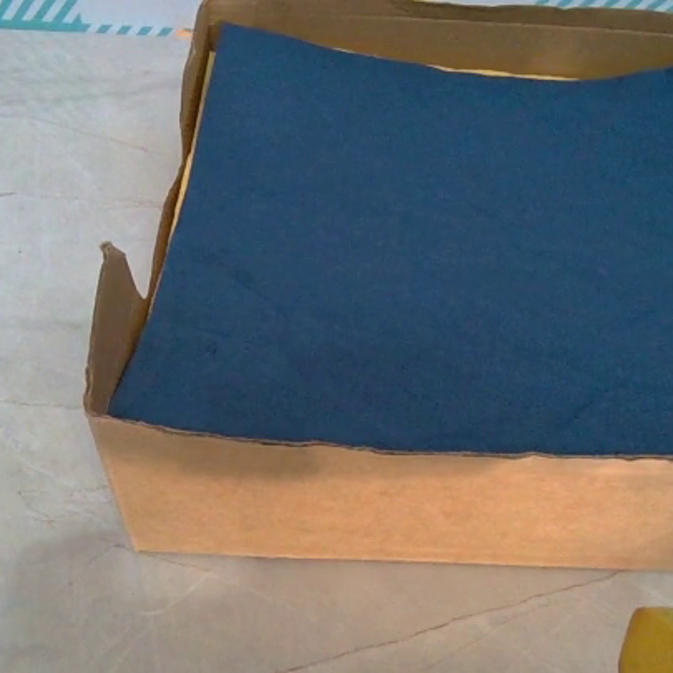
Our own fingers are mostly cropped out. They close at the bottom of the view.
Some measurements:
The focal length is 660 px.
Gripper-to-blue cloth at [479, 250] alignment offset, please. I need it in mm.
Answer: 58 mm to the right; 27 mm up
